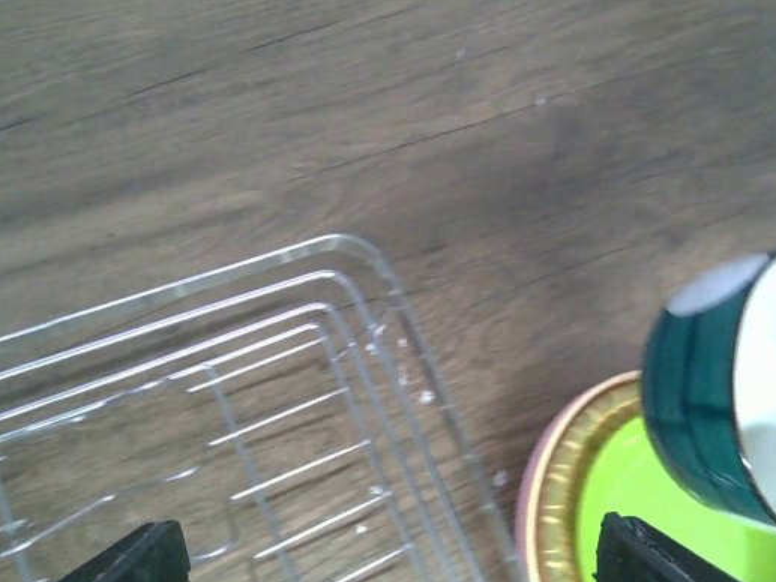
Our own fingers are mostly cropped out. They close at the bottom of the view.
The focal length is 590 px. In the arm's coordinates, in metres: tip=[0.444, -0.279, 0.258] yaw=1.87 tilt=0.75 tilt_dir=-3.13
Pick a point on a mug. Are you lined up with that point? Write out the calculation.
Mug: pixel (721, 398)
Where the gripper would land if lowered vertically: (284, 521)
Error right in the image ≈ 0.139 m
Error up in the image ≈ 0.042 m
Image right, in the arm's axes = (cos(yaw), sin(yaw)) = (cos(1.87), sin(1.87)) = (-0.295, 0.956)
Image up, in the arm's axes = (-sin(yaw), cos(yaw)) = (-0.956, -0.295)
Move = error right × image right + error up × image up = 0.139 × (-0.295, 0.956) + 0.042 × (-0.956, -0.295) = (-0.081, 0.120) m
New position = tip + move = (0.444, -0.279) + (-0.081, 0.120) = (0.363, -0.159) m
Distance to move = √((-0.081)² + 0.120²) = 0.145 m
Lined up (within 0.02 m)? 0.145 ≥ 0.02, so no
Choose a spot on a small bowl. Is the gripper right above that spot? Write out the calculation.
Small bowl: pixel (595, 465)
Where the gripper would land if lowered vertically: (284, 521)
Error right in the image ≈ 0.166 m
Error up in the image ≈ 0.027 m
Image right, in the arm's axes = (cos(yaw), sin(yaw)) = (cos(1.87), sin(1.87)) = (-0.295, 0.956)
Image up, in the arm's axes = (-sin(yaw), cos(yaw)) = (-0.956, -0.295)
Move = error right × image right + error up × image up = 0.166 × (-0.295, 0.956) + 0.027 × (-0.956, -0.295) = (-0.075, 0.151) m
New position = tip + move = (0.444, -0.279) + (-0.075, 0.151) = (0.369, -0.128) m
Distance to move = √((-0.075)² + 0.151²) = 0.169 m
Lined up (within 0.02 m)? 0.169 ≥ 0.02, so no
